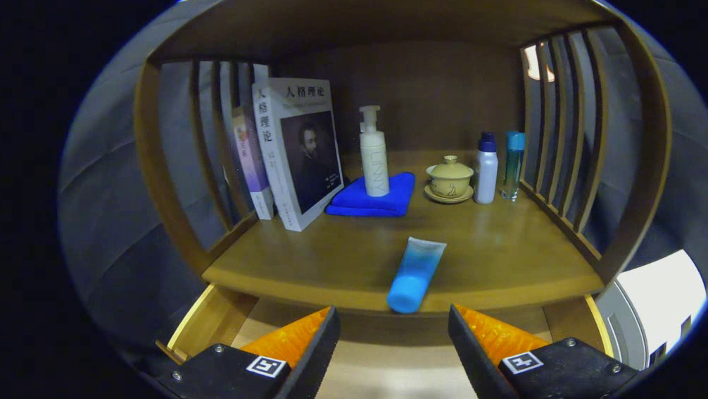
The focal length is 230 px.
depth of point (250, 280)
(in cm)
25.3 cm
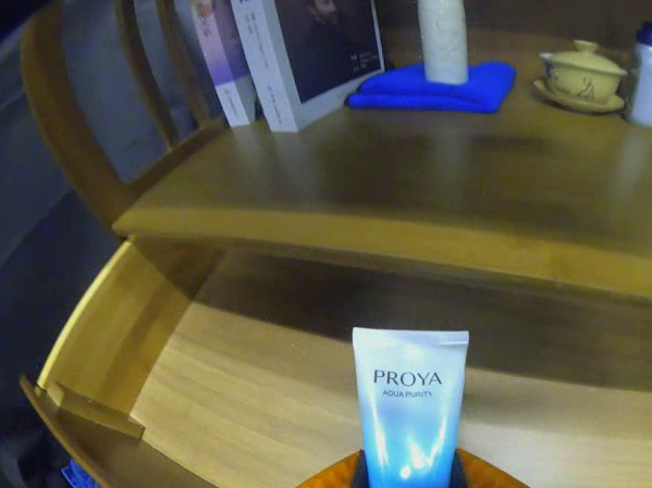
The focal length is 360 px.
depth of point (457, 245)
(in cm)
14.6 cm
